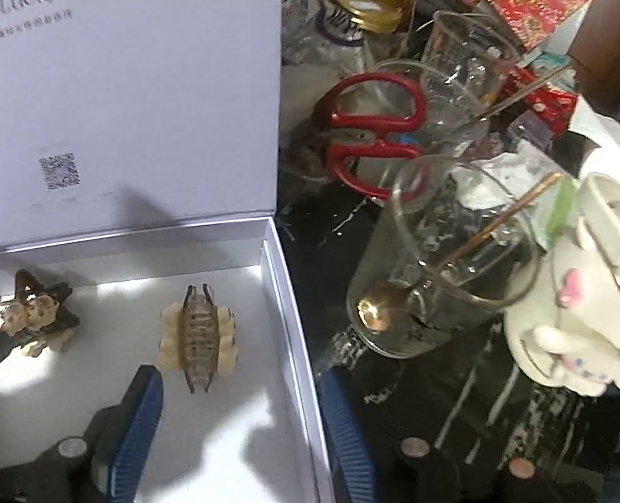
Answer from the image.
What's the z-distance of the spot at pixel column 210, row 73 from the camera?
Roughly 15.4 centimetres.

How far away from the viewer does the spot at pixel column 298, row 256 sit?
Roughly 27.8 centimetres.

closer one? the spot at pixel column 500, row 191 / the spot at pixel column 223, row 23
The spot at pixel column 223, row 23.

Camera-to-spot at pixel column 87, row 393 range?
Roughly 19.4 centimetres.

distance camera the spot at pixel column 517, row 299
Roughly 15.8 centimetres.

